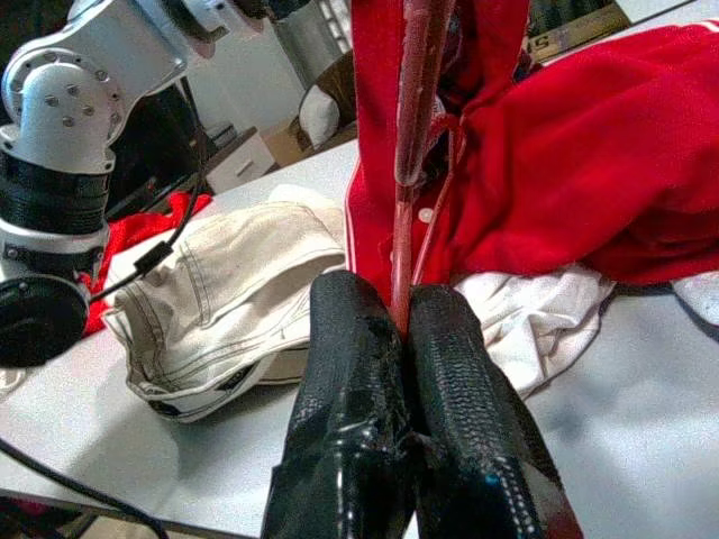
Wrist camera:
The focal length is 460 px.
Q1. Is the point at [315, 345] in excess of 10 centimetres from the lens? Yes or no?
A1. No.

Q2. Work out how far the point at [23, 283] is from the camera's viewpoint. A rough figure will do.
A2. Its depth is about 27 centimetres.

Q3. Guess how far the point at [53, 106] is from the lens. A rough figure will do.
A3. It's roughly 25 centimetres from the lens.

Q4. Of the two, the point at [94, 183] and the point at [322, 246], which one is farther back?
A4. Looks like the point at [322, 246].

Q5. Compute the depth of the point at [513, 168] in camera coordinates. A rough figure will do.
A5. Maybe 26 centimetres.

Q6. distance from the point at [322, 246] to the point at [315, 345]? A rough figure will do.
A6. About 33 centimetres, straight-line.

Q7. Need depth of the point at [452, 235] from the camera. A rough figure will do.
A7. The point at [452, 235] sits about 29 centimetres away.

